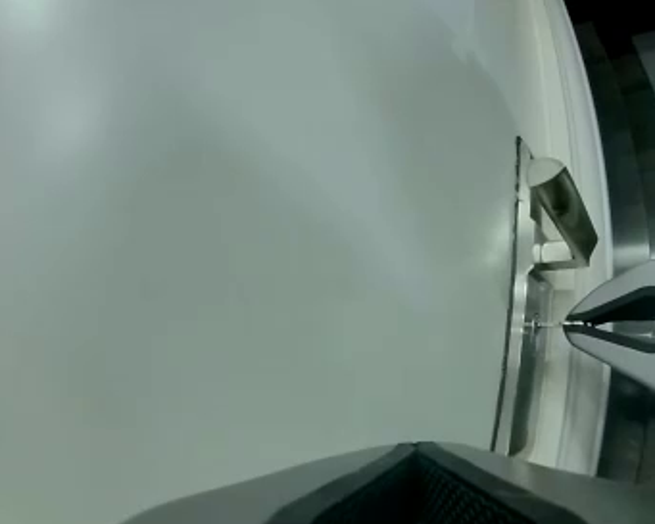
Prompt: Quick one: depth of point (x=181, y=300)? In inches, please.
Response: About 4.0 inches.

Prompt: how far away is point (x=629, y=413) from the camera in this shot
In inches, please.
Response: About 11.2 inches.

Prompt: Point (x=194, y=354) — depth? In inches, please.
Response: About 3.9 inches.

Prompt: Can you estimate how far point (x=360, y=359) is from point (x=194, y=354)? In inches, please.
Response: About 2.8 inches.

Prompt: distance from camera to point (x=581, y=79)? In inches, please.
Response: About 13.8 inches.

